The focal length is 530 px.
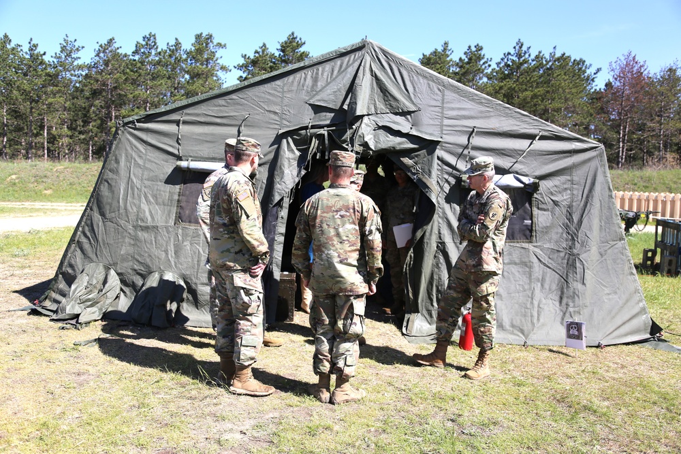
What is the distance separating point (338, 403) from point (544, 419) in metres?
1.56

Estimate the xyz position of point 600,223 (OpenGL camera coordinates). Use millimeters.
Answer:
(3001, 39, -6090)

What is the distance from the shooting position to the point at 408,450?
3.46 metres

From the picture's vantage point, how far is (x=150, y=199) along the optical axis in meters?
6.36

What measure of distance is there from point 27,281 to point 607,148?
131 feet

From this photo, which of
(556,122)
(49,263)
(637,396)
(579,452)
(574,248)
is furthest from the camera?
(556,122)

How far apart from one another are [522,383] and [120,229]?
475cm

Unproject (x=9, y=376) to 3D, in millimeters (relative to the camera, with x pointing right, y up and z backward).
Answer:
(-2785, -1256, -4453)

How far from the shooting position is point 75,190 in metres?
25.6

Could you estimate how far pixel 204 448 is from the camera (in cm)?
341

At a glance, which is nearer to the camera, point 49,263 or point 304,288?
point 304,288

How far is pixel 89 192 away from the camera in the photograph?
83.2 feet

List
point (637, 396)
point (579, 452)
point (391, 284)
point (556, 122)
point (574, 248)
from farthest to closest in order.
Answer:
point (556, 122) > point (391, 284) > point (574, 248) > point (637, 396) > point (579, 452)

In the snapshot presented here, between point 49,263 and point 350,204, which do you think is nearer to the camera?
point 350,204

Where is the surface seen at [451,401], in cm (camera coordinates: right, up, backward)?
(89, -141, -426)

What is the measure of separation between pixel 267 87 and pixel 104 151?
35495 millimetres

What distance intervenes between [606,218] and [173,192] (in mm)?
5096

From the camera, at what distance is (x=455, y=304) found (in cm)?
495

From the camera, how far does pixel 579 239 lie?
6.07m

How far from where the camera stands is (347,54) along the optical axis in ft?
20.4

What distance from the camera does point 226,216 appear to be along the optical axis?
13.2ft

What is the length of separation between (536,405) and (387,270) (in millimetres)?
4232

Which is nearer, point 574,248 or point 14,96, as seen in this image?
point 574,248
